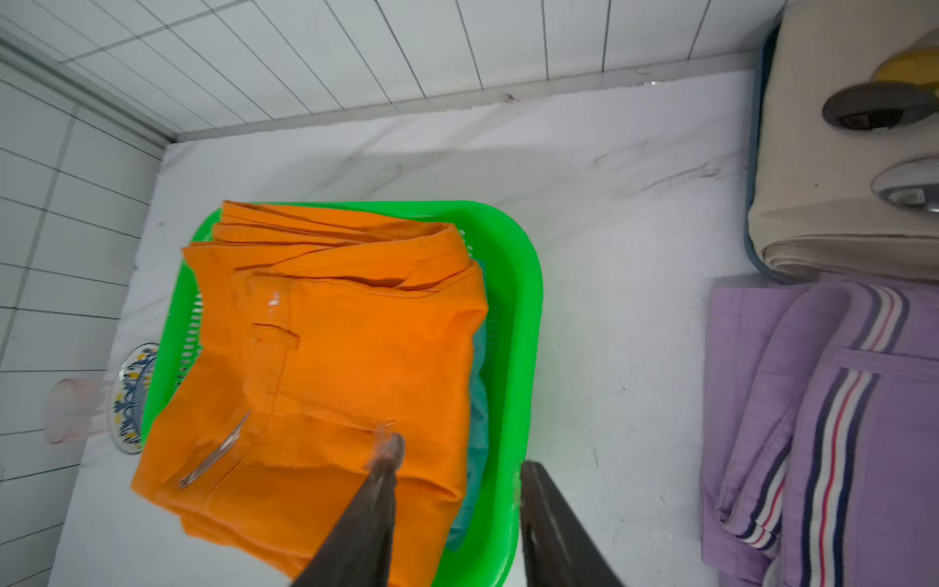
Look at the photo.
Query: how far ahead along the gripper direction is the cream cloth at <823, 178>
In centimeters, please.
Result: ~18.1 centimeters
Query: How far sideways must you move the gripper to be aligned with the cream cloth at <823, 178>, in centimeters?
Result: right by 25.5 centimeters
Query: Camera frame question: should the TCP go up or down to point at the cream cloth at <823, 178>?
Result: up
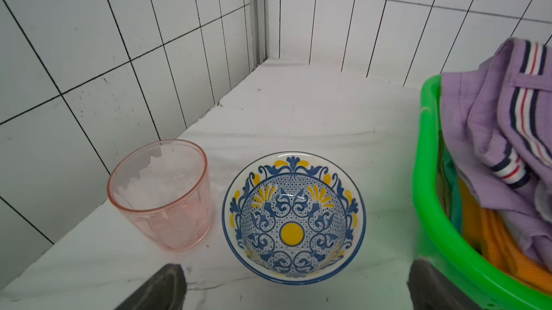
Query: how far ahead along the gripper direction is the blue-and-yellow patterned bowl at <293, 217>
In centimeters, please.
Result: ~11.5 centimeters
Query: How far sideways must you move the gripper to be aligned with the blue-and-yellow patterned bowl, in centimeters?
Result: right by 1.1 centimeters
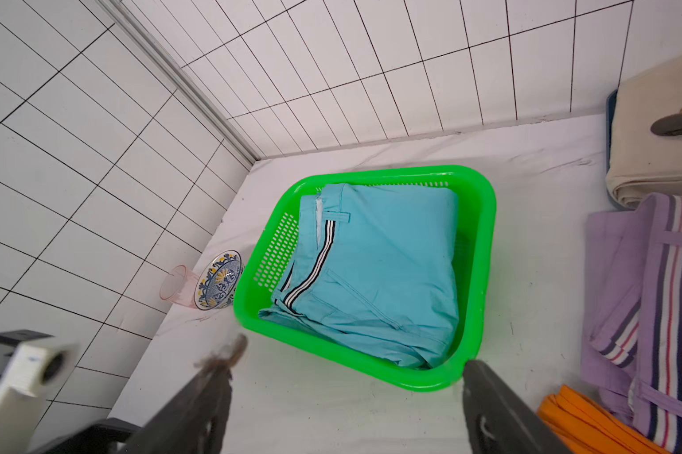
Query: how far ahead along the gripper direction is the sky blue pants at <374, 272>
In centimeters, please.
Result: ~26.9 centimeters
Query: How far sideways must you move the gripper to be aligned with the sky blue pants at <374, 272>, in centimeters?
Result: right by 3.2 centimeters
